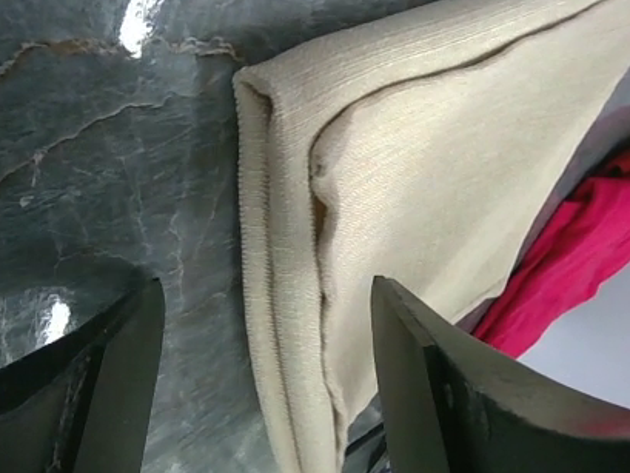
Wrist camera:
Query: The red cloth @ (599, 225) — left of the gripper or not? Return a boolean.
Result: False
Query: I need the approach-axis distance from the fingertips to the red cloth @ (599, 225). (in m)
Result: About 0.188 m.
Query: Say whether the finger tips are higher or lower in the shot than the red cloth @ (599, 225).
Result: Lower.
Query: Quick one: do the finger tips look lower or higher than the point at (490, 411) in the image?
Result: Higher.
